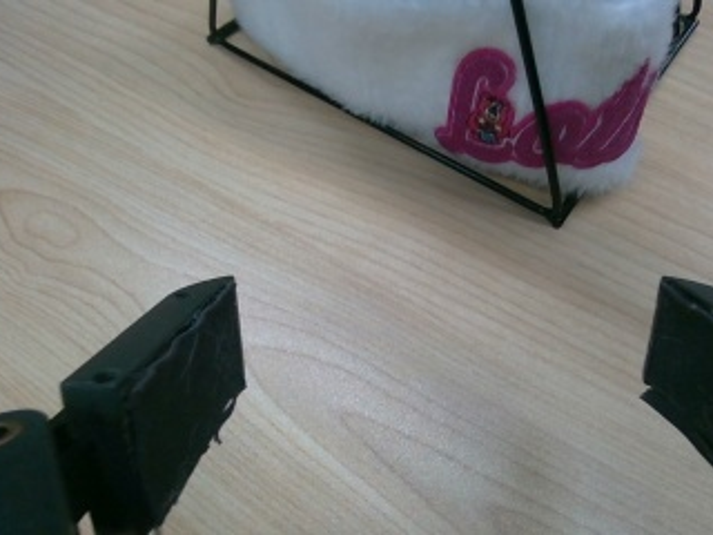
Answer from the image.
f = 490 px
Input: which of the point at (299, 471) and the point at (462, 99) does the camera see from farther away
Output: The farther one is the point at (462, 99).
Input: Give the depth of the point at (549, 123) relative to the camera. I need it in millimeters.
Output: It's 152 millimetres away.
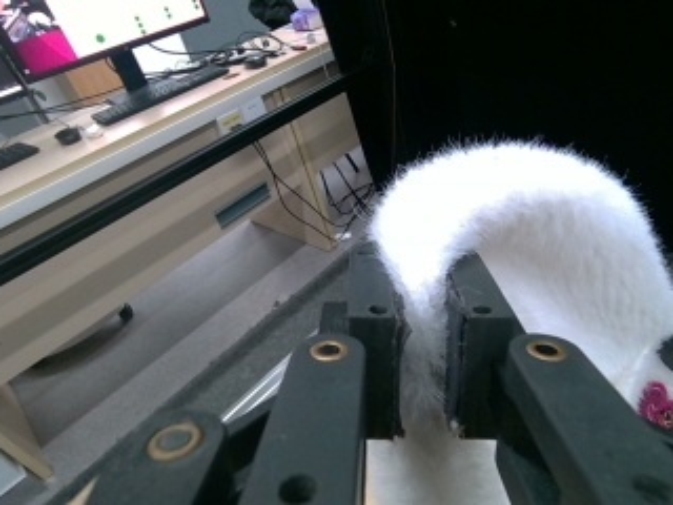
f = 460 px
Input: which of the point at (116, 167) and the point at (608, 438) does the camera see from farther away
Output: The farther one is the point at (116, 167).
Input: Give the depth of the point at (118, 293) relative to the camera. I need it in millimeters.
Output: It's 1326 millimetres away.
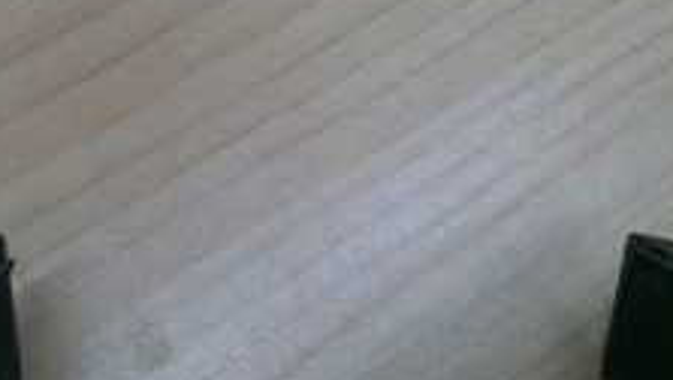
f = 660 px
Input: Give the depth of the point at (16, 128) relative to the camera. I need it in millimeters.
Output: It's 121 millimetres away.
